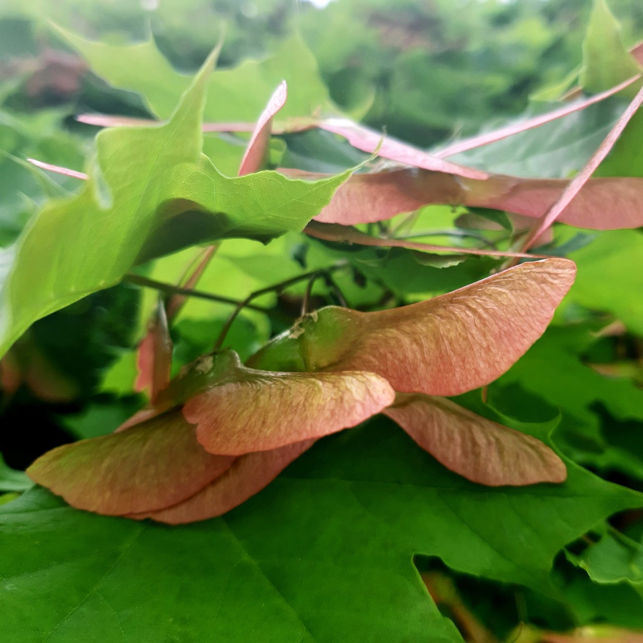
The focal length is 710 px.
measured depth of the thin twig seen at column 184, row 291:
12 centimetres
